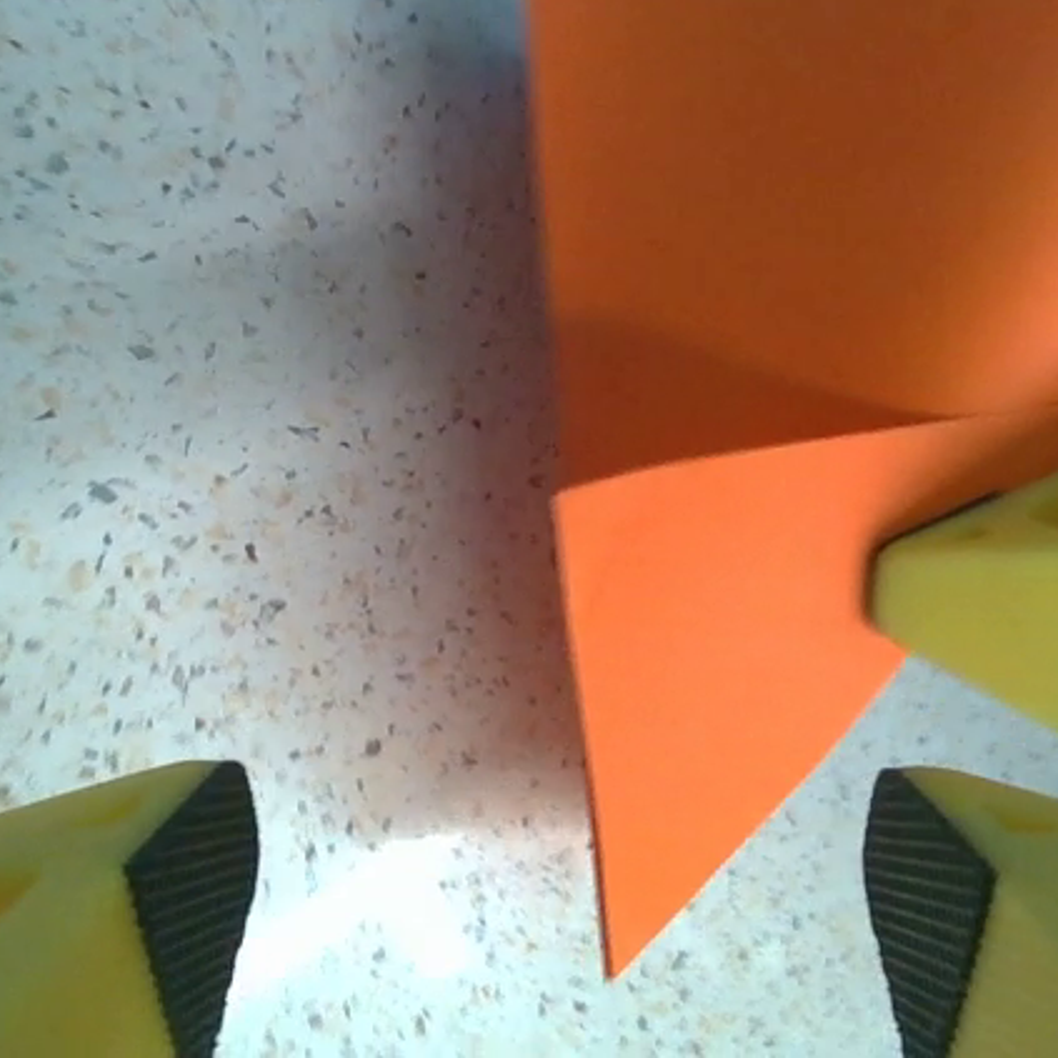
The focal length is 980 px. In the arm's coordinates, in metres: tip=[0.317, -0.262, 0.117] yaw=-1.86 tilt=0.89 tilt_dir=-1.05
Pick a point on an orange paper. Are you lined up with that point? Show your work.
Orange paper: pixel (849, 106)
Spot straight below the gripper: (173, 701)
Error right in the picture ≈ 0.062 m
Error up in the picture ≈ 0.094 m
Picture right, in the arm's axes = (cos(yaw), sin(yaw)) = (cos(-1.86), sin(-1.86)) = (-0.285, -0.958)
Picture up, in the arm's axes = (-sin(yaw), cos(yaw)) = (0.958, -0.285)
Move = error right · picture right + error up · picture up = 0.062 · (-0.285, -0.958) + 0.094 · (0.958, -0.285) = (0.072, -0.086) m
New position = tip + move = (0.317, -0.262) + (0.072, -0.086) = (0.389, -0.348) m
Length of the move = √(0.072² + (-0.086)²) = 0.112 m
Lined up (within 0.02 m)? 0.112 ≥ 0.02, so no
